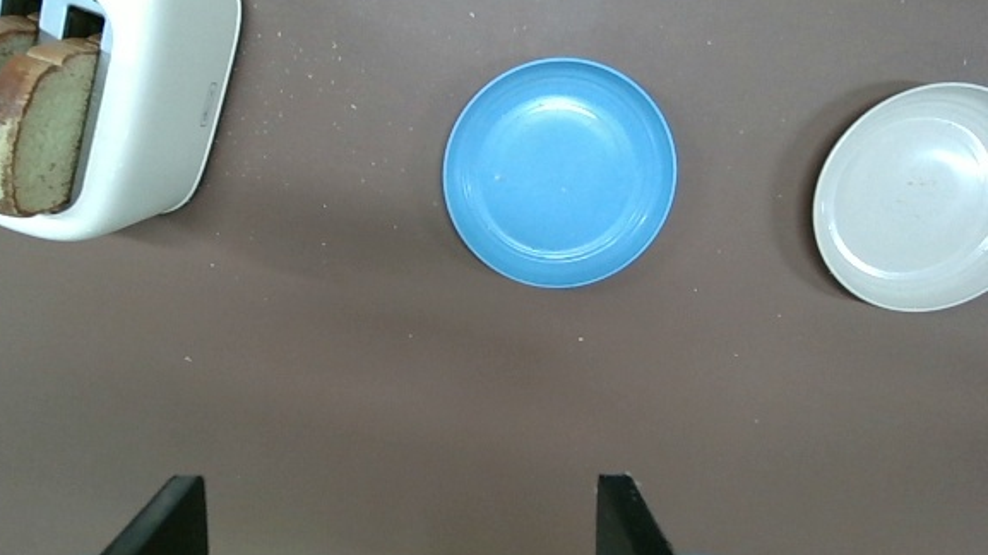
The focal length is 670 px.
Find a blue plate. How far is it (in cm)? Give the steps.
Position in the image: (560, 172)
Edges: (477, 256), (643, 90)
Apparent span = √((643 − 477)² + (256 − 90)²) = 235 px
True span ≈ 19.9 cm
Distance from the camera = focal length × true span ÷ apparent span = 670 × 19.9 ÷ 235 = 56.7 cm
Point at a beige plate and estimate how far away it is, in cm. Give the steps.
Position in the image: (906, 199)
Edges: (899, 93), (899, 310)
Apparent span = 310 − 93 = 217 px
True span ≈ 19.3 cm
Distance from the camera = focal length × true span ÷ apparent span = 670 × 19.3 ÷ 217 = 59.6 cm
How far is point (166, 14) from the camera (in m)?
0.44
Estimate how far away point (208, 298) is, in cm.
63.2
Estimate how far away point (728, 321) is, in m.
0.62
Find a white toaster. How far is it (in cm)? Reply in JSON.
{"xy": [168, 26], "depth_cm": 44.2}
